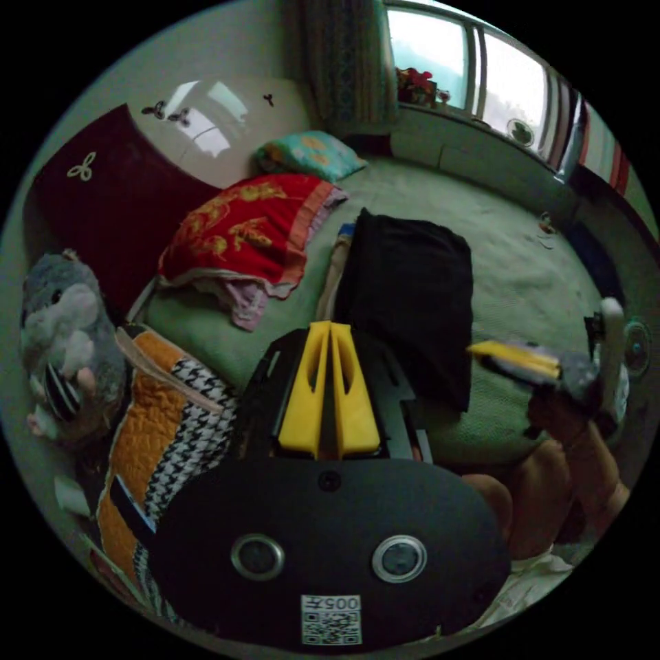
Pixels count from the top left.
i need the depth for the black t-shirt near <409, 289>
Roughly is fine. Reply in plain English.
Around 41cm.

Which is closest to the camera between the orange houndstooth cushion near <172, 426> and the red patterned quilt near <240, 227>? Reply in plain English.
Going with the orange houndstooth cushion.

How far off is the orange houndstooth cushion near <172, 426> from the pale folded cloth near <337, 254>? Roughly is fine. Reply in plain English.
Best guess: 62cm.

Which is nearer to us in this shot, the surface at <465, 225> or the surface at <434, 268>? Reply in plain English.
The surface at <434, 268>, I think.

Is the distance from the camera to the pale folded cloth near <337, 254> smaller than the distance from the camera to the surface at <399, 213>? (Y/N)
Y

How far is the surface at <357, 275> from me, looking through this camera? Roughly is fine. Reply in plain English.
The depth is 40cm.

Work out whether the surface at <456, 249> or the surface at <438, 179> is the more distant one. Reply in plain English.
The surface at <438, 179> is further.

